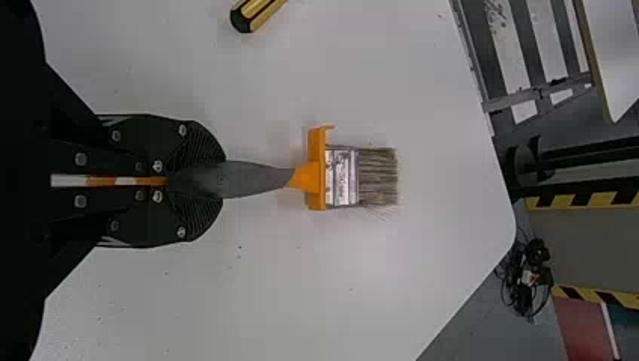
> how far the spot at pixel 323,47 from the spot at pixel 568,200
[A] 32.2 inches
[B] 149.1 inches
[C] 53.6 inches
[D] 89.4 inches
[D] 89.4 inches
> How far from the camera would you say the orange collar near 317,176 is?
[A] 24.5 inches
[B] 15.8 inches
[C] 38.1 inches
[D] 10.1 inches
[D] 10.1 inches
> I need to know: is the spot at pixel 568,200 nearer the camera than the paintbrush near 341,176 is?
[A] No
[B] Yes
[A] No
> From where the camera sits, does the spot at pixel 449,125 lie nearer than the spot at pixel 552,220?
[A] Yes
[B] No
[A] Yes
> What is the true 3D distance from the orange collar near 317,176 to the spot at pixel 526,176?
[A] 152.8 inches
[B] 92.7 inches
[B] 92.7 inches
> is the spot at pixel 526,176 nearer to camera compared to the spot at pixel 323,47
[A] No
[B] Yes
[A] No
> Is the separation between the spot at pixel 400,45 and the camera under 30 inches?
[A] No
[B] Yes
[B] Yes
